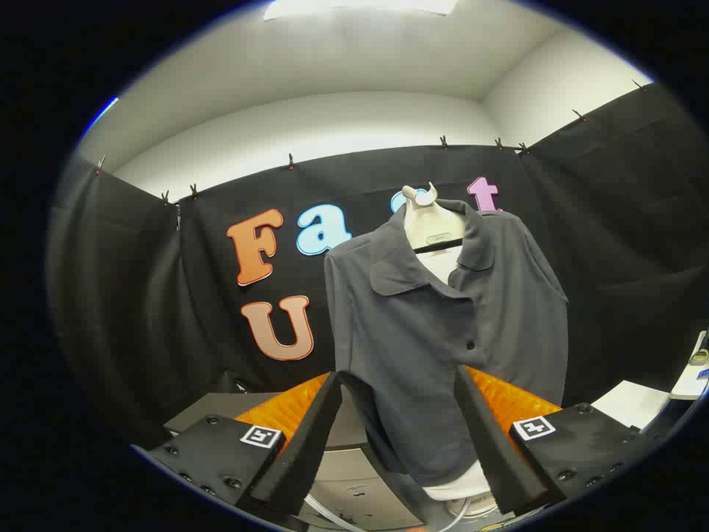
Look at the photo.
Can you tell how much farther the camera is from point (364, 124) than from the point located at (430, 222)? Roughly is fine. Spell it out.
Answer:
One hundred seven centimetres.
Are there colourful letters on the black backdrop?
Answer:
Yes, there are
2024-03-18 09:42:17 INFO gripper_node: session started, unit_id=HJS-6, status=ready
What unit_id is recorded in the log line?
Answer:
HJS-6
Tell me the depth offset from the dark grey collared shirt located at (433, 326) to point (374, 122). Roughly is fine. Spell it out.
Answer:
One hundred fourteen centimetres.
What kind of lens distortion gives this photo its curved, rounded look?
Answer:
Fisheye (wide-angle) distortion
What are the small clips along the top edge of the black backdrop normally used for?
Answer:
Holding fabric in place
